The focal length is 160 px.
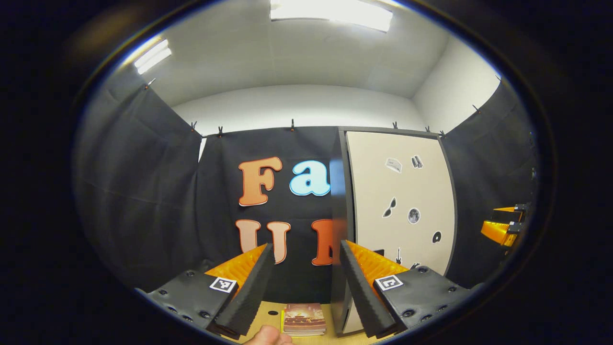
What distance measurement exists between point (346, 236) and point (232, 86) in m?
2.57

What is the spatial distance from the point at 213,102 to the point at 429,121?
125.13 inches

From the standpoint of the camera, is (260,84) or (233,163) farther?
(260,84)

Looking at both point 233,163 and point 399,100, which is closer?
point 233,163

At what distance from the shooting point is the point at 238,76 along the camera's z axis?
64.44 inches

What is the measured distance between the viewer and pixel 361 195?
1.154 ft

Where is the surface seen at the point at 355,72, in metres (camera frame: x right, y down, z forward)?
(0.673, -1.556, 1.569)

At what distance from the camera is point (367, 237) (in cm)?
30.7

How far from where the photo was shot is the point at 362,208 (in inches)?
13.36

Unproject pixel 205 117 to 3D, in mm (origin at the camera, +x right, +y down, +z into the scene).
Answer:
(-1457, -919, 1730)

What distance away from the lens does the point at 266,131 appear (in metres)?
1.03

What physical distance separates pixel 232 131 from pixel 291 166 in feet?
1.96

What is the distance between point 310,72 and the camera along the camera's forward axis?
5.407ft

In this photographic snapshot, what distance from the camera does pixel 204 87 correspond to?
166.9cm

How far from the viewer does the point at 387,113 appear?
1.74 metres

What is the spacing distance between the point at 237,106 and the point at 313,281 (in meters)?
2.30
